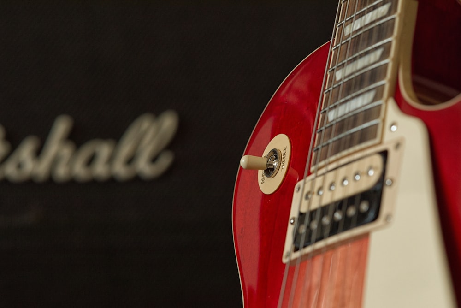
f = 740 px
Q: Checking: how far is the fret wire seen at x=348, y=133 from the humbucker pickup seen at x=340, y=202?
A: 1.8 inches
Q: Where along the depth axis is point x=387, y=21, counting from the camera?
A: 18.1 inches
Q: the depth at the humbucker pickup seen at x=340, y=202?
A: 17.0 inches
